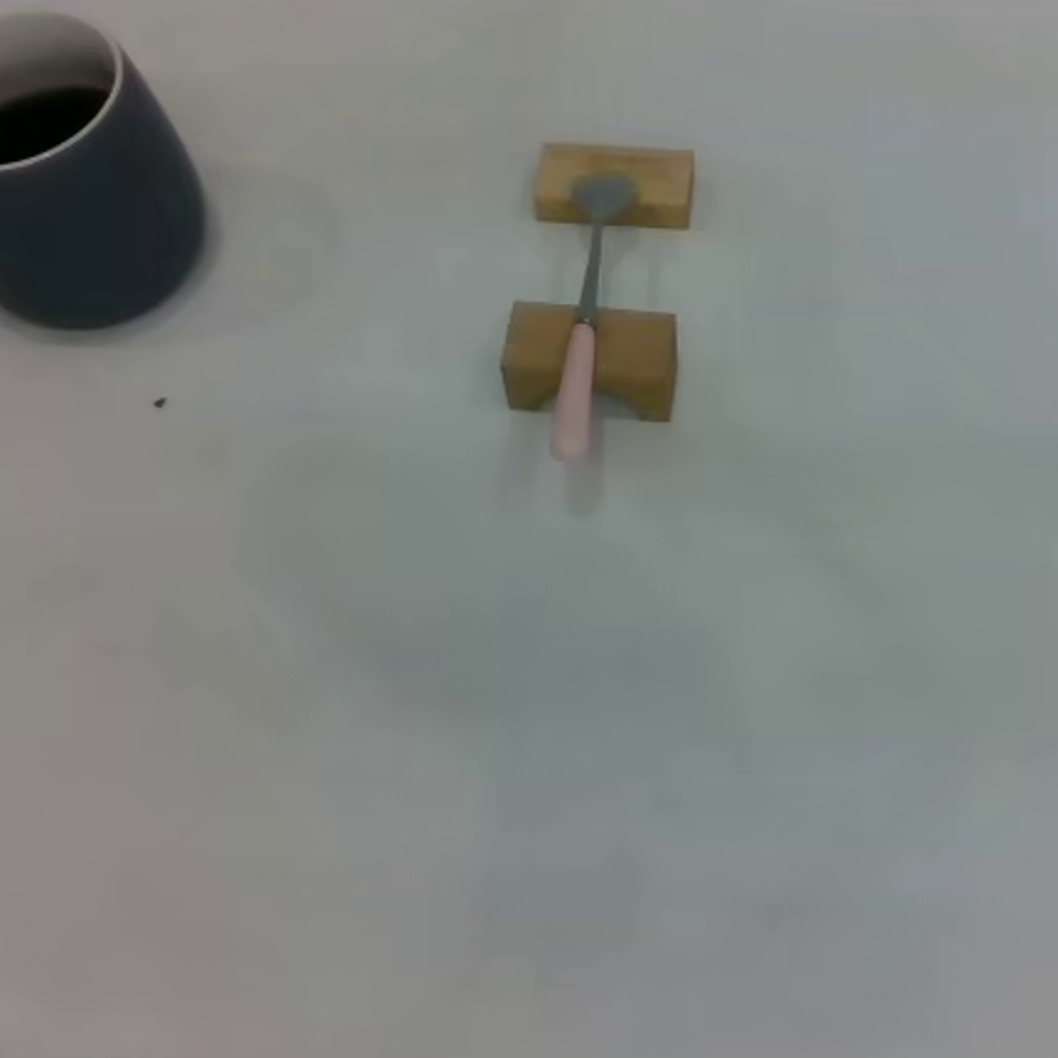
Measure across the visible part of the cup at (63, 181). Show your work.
Actual span ≈ 11.0 cm
Edges: (63, 15), (63, 330)
Span in the image = 330 − 15 = 315 px
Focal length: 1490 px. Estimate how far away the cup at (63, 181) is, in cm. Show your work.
Depth = focal length × actual span ÷ span in the image = 1490 × 11.0 ÷ 315 = 52.0 cm
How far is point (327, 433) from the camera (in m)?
0.544
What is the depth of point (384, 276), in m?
0.580
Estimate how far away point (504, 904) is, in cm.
46.0
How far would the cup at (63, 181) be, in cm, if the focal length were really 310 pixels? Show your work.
Depth = focal length × actual span ÷ span in the image = 310 × 11.0 ÷ 315 = 10.8 cm
